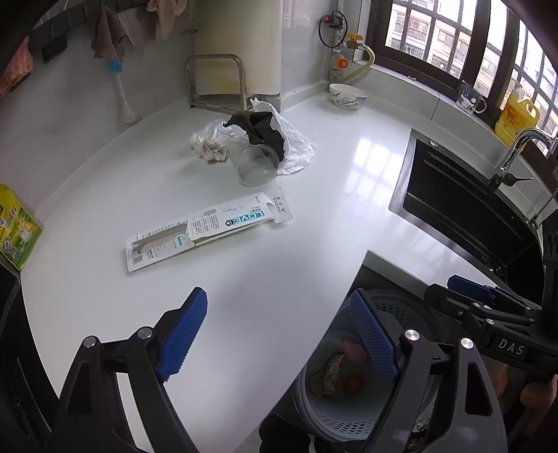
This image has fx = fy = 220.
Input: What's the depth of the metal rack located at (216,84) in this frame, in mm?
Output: Around 419 millimeters.
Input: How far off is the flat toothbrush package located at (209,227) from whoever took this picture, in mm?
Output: Roughly 251 millimeters from the viewpoint.
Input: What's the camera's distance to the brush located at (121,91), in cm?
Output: I'd estimate 30.9 centimeters.
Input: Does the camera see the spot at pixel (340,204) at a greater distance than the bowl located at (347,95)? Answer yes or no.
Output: No
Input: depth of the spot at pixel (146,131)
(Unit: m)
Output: The depth is 0.437 meters.
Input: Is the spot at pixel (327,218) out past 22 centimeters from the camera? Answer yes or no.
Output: Yes
